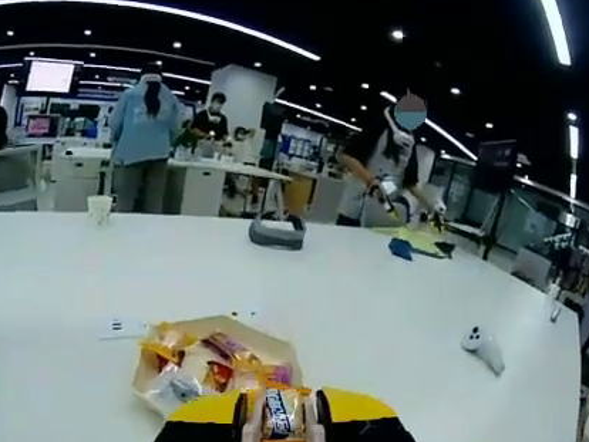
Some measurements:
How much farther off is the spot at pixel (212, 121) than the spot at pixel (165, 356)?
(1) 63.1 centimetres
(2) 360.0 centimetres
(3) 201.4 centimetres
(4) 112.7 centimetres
2
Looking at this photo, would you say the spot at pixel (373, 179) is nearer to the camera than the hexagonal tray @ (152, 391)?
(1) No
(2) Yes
1
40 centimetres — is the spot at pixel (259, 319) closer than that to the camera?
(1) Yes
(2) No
2
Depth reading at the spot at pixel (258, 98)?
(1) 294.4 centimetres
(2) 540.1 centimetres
2
